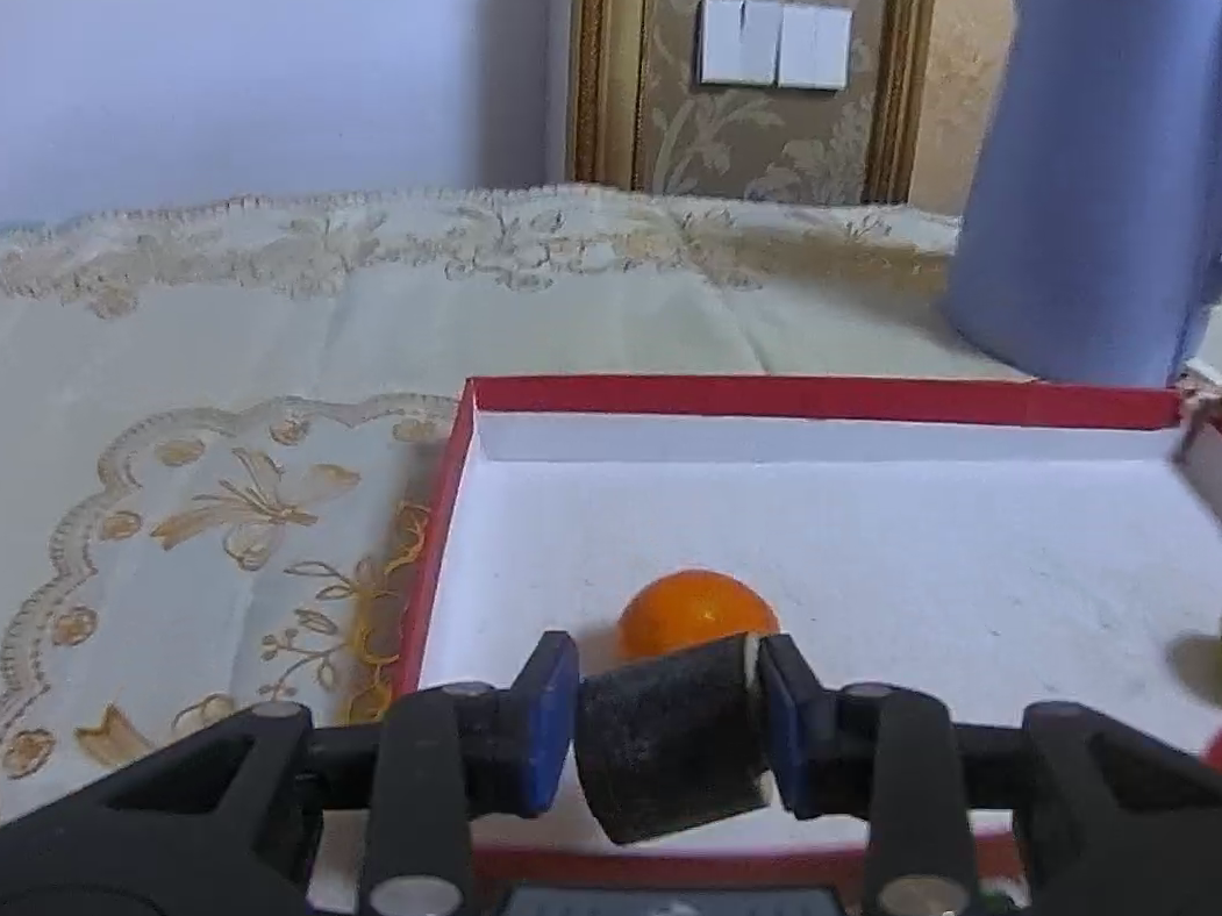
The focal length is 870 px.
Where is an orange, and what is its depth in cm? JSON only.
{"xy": [693, 606], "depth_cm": 21.1}
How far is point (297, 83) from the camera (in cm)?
77.2
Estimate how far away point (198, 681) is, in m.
0.21
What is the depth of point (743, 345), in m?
0.42
